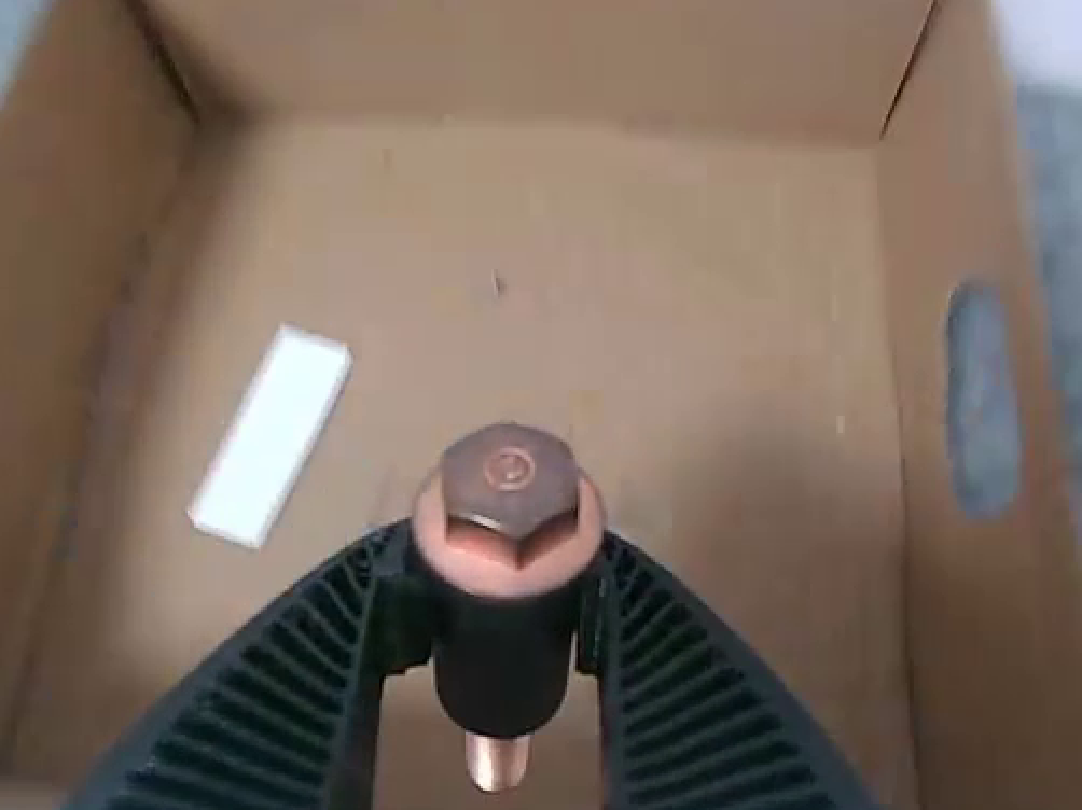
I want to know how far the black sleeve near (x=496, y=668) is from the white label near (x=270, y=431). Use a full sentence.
From the black sleeve to the white label it is 12.3cm.
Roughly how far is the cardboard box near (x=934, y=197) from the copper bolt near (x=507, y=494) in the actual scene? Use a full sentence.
Going straight from the cardboard box to the copper bolt covers 14.9cm.
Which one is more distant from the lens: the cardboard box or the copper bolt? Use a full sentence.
Of the two, the cardboard box and the copper bolt, the farther is the cardboard box.
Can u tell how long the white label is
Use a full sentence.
At full length, the white label measures close to 5.2cm.
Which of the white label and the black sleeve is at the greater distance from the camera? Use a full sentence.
Of the white label and the black sleeve, the one with the larger depth is the white label.
